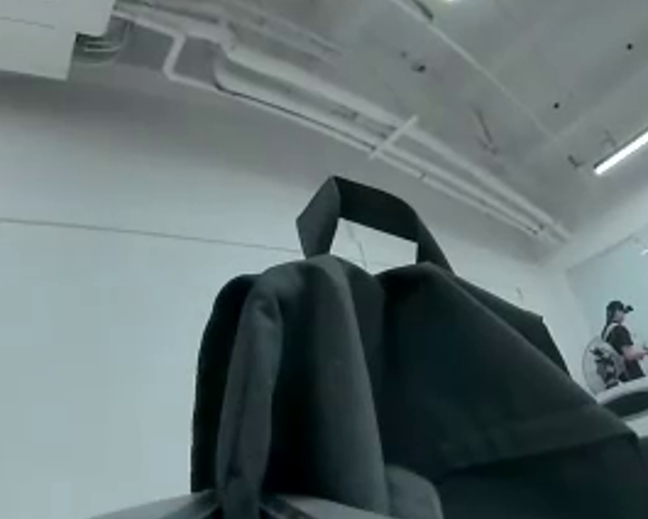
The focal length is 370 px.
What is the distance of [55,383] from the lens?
0.902 meters

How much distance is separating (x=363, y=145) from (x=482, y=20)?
52.49 inches

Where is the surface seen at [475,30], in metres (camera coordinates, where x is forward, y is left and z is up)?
(2.460, -1.109, 1.603)

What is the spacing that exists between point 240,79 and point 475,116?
227.2cm

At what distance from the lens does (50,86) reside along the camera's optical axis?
1.455 metres

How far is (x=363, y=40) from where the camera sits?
7.821 ft

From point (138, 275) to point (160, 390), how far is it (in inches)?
17.96

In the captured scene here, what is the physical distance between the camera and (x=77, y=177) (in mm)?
1313

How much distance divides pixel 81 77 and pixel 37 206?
92.2 centimetres

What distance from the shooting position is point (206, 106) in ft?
6.824

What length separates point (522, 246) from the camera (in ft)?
14.364

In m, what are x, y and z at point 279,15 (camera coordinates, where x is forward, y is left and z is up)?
(1.997, 0.195, 1.420)

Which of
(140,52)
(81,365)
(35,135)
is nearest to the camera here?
(81,365)

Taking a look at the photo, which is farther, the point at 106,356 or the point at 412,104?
the point at 412,104

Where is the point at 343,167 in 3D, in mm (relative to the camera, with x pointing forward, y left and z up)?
(2652, -146, 647)

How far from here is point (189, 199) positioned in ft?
5.360

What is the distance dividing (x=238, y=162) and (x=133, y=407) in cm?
140.6

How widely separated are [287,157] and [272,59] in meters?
0.743

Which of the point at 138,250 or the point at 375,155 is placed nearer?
the point at 138,250

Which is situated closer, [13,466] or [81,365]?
[13,466]

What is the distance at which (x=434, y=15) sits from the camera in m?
2.297

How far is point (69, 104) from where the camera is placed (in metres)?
1.474

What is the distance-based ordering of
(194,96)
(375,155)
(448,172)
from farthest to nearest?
(448,172) > (375,155) > (194,96)
